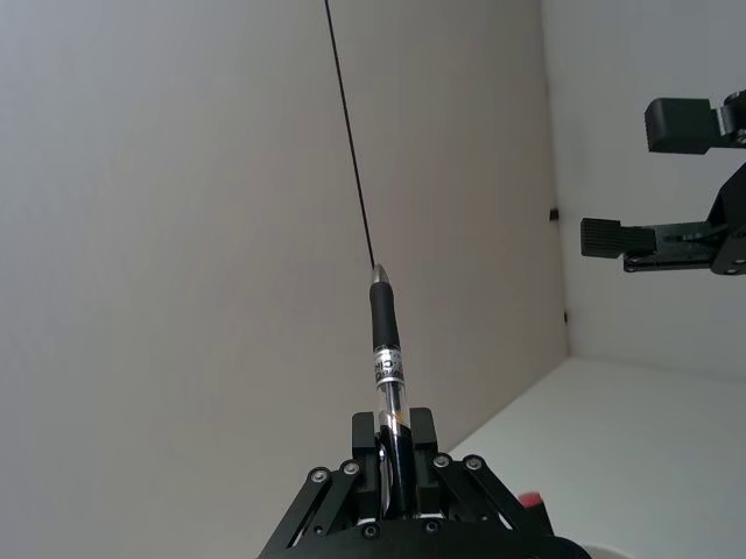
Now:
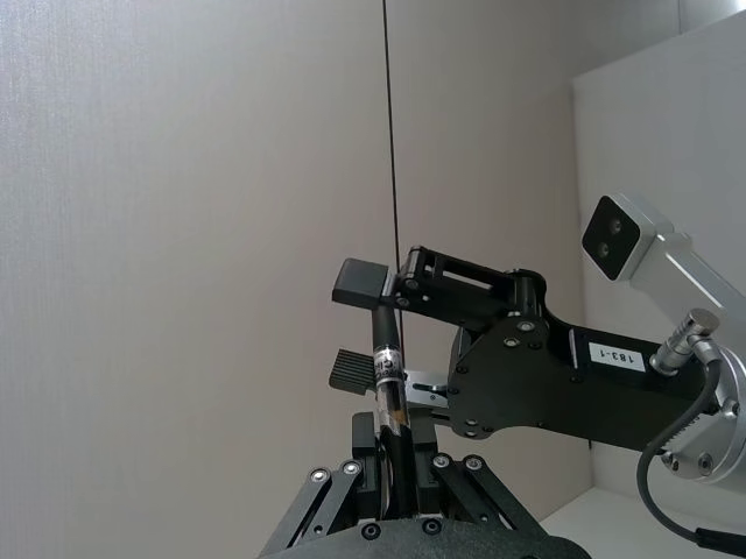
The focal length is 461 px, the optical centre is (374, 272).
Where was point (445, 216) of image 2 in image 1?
[406, 102]
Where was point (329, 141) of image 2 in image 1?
[263, 28]
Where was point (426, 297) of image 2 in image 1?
moved
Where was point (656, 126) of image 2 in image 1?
out of view
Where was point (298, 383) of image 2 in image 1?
[272, 300]
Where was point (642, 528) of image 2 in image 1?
[616, 385]
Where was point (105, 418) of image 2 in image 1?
[73, 365]
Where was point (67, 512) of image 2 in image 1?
[57, 458]
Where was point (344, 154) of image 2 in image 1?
[283, 42]
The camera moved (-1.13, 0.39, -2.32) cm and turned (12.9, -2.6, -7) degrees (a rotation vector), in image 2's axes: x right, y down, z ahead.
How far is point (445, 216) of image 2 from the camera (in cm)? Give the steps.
Match in image 1: (406, 102)
Lens distortion: small
With the camera's turn undone = (406, 102) rotated by (-12.9, 2.6, 7) degrees = (438, 218)
Parallax in x = 438 − 445 = -7 px, too small to triangulate
Depth ≈ 57.5 cm
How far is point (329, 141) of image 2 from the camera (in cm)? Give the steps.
Match in image 1: (263, 28)
Lens distortion: small
With the camera's turn undone = (263, 28) rotated by (-12.9, 2.6, 7) degrees = (315, 141)
Parallax in x = 315 − 329 = -14 px
Pixels from centre = 315 − 374 = -59 px
Depth = (focal length × move right − pixels from centre × move ahead) ÷ parallax = (461 × (-1.13) − (-59) × (-2.32)) ÷ (-14) = (-520.93 − 136.88) ÷ (-14) = -657.81 ÷ (-14) = 47.0 cm
